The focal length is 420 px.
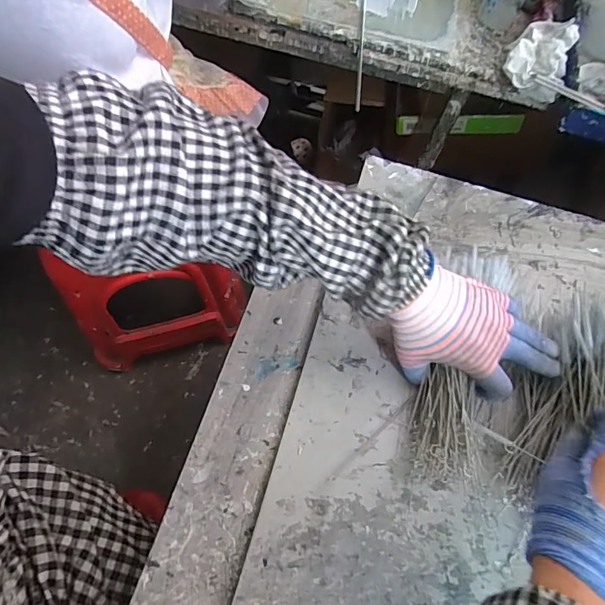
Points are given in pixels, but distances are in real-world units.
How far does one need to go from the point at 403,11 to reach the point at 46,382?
1.112m

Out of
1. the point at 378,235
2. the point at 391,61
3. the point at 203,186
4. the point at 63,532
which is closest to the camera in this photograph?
the point at 203,186

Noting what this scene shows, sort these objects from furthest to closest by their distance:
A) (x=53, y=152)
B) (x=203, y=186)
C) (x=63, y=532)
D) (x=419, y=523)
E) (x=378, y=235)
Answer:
(x=63, y=532) > (x=419, y=523) > (x=378, y=235) > (x=203, y=186) > (x=53, y=152)

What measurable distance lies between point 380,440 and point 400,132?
70.3cm

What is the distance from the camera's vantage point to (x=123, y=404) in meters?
1.060

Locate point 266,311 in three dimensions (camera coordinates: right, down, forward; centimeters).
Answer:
(-3.9, 0.9, 46.3)

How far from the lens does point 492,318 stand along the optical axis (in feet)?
1.225

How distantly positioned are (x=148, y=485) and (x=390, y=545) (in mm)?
809

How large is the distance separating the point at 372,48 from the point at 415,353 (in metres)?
0.514

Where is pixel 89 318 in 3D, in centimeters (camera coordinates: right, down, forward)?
(-44.4, 3.2, 88.2)

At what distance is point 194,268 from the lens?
831 millimetres

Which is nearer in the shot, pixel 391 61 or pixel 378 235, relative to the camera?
pixel 378 235

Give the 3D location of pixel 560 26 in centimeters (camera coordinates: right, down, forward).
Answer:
(38.8, -41.5, 63.5)

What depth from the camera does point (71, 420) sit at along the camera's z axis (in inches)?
40.70

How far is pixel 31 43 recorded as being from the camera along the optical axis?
0.373 m

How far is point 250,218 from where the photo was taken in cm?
29.6

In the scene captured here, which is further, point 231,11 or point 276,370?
point 231,11

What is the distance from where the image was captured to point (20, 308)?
1141mm

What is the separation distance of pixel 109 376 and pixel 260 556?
0.860m

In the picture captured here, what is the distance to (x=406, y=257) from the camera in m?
0.331

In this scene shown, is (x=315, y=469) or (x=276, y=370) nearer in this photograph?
(x=315, y=469)

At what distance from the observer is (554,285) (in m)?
0.487

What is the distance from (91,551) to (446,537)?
0.337m
